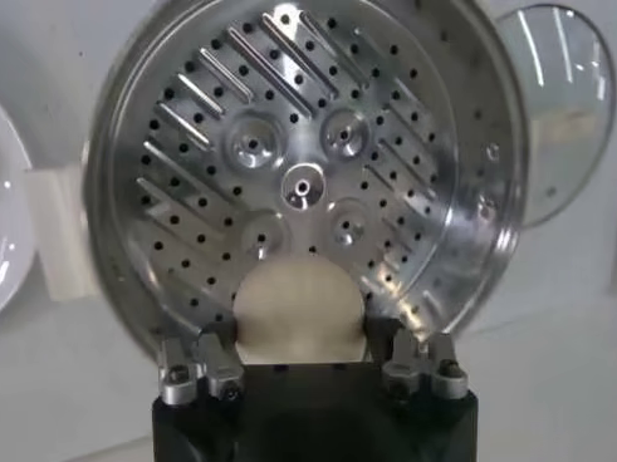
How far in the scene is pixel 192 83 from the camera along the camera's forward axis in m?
0.28

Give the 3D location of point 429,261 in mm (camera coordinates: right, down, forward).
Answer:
(105, 27, 367)

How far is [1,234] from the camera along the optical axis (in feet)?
1.26

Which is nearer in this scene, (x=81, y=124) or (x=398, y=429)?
(x=398, y=429)

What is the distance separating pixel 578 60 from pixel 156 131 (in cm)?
55.2

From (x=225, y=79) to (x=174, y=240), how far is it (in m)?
0.12

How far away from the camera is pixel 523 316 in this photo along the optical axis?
2.163ft

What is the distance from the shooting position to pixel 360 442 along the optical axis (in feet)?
0.42

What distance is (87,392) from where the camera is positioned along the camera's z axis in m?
0.47

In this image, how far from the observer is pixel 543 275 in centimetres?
65.1

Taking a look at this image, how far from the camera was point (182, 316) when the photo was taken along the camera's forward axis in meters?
0.32

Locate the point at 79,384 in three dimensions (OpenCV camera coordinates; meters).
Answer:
(-0.264, 0.178, 0.462)

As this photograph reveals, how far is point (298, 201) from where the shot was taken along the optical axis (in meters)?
0.32

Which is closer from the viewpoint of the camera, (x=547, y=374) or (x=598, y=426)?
(x=598, y=426)

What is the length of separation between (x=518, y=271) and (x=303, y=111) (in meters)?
0.48

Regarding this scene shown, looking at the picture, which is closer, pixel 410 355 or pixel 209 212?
pixel 410 355

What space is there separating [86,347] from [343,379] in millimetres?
403

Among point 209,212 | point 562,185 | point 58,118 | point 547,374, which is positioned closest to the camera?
point 209,212

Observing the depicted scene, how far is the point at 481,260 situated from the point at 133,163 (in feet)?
0.88

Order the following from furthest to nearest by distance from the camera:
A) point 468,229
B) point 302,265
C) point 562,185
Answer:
point 562,185 → point 468,229 → point 302,265

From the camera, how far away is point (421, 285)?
36.1 cm

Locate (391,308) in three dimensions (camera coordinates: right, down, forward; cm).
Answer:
(7.2, 6.7, 36.1)

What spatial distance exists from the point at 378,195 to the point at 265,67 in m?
0.13
